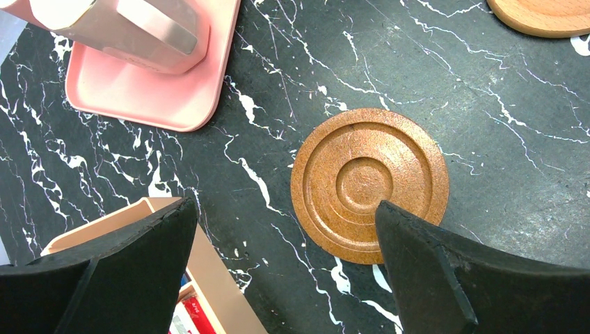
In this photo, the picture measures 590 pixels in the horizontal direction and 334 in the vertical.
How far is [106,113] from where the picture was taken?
0.318 meters

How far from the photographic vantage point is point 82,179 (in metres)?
0.346

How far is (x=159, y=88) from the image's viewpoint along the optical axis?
0.999ft

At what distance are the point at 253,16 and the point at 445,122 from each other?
0.187 meters

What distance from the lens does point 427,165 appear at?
0.646ft

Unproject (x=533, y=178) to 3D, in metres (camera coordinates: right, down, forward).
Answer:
(0.149, 0.005, 0.181)

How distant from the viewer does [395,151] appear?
206 mm

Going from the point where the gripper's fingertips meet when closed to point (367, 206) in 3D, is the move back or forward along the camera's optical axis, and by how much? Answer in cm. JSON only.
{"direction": "forward", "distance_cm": 6.4}

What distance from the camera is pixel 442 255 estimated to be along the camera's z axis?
0.086 metres

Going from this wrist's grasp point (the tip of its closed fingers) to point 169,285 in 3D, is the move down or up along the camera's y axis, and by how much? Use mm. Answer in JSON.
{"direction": "down", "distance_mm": 27}

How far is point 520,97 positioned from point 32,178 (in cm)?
52.3

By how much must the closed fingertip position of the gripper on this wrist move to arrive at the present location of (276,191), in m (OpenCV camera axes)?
(-0.008, 0.000, 0.099)

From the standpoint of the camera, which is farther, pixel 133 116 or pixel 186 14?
pixel 133 116

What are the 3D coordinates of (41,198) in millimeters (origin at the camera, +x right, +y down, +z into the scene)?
(-314, 36, 375)

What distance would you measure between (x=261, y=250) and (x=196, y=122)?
13.1 centimetres

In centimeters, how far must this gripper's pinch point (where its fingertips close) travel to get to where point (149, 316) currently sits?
7.4

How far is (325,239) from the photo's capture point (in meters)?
0.218

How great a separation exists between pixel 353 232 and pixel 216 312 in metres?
0.115

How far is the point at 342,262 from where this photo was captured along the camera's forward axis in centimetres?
22.3

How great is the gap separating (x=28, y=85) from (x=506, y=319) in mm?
548

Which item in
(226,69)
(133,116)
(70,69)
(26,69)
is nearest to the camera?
(226,69)

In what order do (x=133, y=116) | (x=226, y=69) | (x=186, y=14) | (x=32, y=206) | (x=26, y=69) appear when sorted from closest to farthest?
(x=186, y=14), (x=226, y=69), (x=133, y=116), (x=32, y=206), (x=26, y=69)

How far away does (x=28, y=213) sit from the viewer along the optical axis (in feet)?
1.259

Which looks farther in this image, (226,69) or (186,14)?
(226,69)

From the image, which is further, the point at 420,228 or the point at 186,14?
the point at 186,14

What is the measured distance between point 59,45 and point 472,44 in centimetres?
46.5

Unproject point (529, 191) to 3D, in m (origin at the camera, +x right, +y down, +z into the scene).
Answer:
(0.147, 0.013, 0.182)
